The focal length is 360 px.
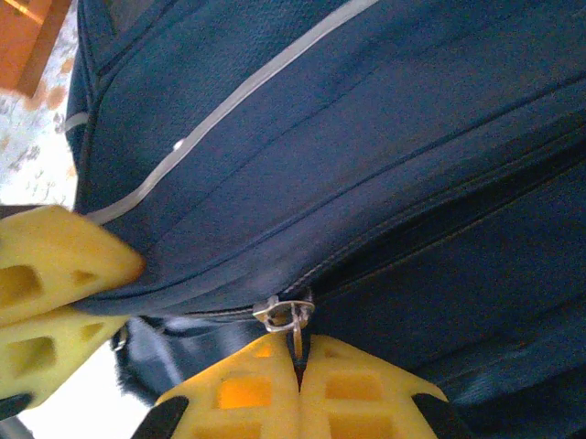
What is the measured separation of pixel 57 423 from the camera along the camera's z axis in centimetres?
28.4

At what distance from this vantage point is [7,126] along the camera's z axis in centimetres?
41.7

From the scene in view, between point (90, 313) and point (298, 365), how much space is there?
0.063 meters

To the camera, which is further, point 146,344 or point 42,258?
point 146,344

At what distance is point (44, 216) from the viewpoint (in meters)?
0.100

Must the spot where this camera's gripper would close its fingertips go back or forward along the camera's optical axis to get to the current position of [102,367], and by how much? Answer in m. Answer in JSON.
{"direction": "forward", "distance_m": 0.185}

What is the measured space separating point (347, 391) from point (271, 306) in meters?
0.023

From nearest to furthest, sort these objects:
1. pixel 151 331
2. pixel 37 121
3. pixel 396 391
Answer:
1. pixel 396 391
2. pixel 151 331
3. pixel 37 121

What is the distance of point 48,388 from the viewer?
0.327 ft

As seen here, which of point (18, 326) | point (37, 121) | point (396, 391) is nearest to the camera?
point (396, 391)

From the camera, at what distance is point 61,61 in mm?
400

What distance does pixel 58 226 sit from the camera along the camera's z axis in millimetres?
101

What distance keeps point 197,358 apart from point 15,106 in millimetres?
467

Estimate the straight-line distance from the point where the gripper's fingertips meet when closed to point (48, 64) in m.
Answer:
0.478

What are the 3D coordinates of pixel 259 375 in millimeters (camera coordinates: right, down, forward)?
(-7, 31, 71)

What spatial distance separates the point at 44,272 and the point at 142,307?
27 mm

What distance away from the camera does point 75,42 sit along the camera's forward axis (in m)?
0.396

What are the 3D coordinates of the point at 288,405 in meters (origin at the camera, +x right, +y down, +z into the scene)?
(-0.001, 0.032, 0.060)

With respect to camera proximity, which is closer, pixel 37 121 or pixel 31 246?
pixel 31 246

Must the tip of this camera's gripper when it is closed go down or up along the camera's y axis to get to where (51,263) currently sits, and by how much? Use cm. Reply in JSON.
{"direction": "up", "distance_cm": 2.4}

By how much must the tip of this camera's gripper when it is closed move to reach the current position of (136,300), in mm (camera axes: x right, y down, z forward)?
(-44, -14, 3)

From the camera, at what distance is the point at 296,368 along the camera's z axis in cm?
7.3

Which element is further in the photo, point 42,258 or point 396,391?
point 42,258

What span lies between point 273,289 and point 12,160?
1.489ft

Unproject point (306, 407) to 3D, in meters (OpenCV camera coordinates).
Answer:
(0.002, 0.032, 0.060)

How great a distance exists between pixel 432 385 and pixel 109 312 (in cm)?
8.4

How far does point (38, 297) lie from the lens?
3.68 inches
